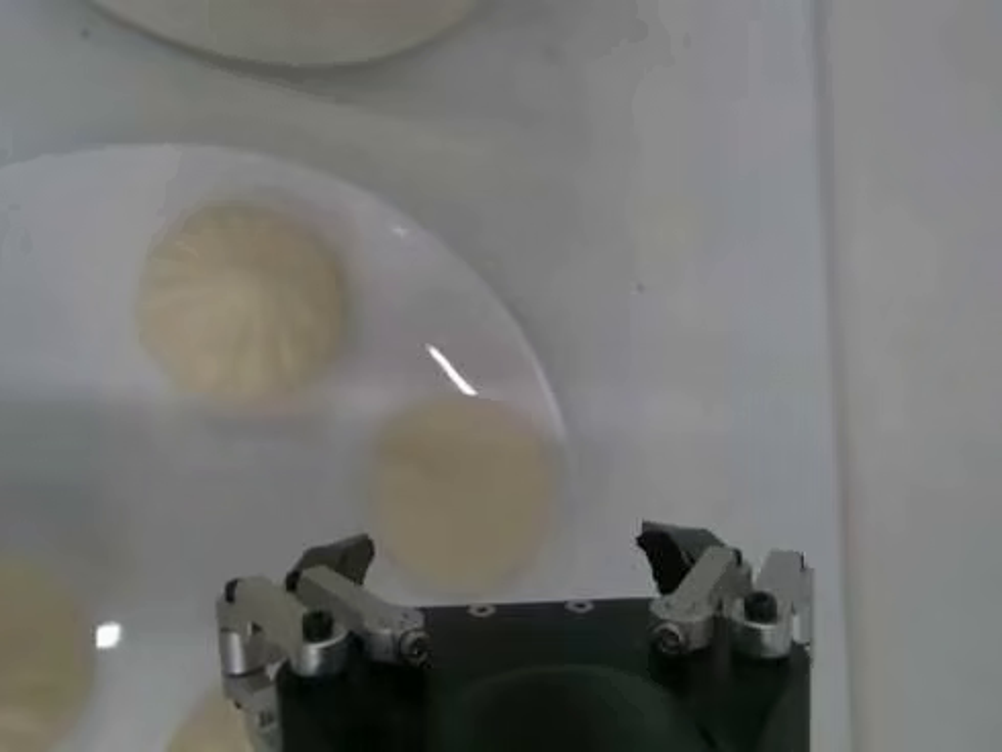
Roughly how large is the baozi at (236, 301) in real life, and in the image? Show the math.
True size: about 8.4 cm
Endpoints: (144, 271), (344, 338)
Apparent size = sqrt((344 - 144)^2 + (338 - 271)^2) = 211 px
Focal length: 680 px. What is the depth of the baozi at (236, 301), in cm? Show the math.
Distance from the camera = focal length * true size / apparent size = 680 * 8.4 / 211 = 27.1 cm
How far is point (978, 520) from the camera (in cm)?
44.8
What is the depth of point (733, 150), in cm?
43.7
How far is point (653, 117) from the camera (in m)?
0.413
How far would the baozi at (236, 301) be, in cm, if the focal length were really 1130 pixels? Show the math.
Distance from the camera = focal length * true size / apparent size = 1130 * 8.4 / 211 = 45.0 cm
